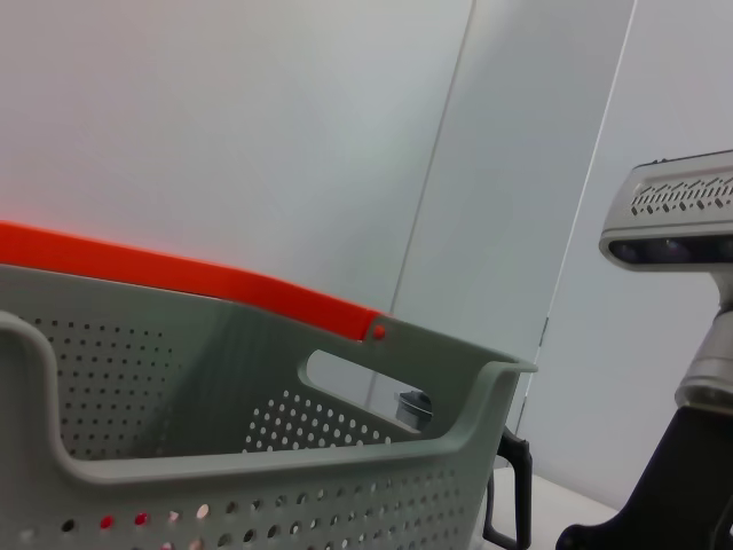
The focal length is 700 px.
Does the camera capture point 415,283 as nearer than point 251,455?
No

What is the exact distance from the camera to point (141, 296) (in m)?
0.459

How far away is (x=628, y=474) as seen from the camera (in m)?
0.892

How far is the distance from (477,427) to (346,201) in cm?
31.8

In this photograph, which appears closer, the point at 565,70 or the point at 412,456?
the point at 412,456

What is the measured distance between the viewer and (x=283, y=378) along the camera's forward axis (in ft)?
1.614

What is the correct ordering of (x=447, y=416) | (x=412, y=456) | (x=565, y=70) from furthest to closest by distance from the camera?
(x=565, y=70) → (x=447, y=416) → (x=412, y=456)

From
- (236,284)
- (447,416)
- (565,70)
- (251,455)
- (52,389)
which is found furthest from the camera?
(565,70)

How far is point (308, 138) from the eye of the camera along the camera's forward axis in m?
0.547

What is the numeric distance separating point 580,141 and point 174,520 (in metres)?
0.825

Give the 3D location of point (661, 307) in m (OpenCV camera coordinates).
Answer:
(0.381, 0.035, 0.890)

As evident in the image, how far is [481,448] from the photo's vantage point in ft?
1.106

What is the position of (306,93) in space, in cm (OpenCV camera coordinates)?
(-4.1, -14.3, 53.5)

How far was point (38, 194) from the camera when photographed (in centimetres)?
40.7

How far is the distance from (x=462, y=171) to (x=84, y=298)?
410 mm

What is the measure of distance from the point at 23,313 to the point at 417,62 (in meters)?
0.388

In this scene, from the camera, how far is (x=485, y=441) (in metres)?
0.339

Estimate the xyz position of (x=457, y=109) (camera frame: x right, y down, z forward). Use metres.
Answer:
(0.095, -0.166, 0.678)

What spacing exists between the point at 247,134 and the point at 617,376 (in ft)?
2.054

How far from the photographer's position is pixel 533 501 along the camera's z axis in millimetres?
831

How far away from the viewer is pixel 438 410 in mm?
412

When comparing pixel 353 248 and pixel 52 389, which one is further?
pixel 353 248

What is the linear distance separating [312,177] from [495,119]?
0.880 feet
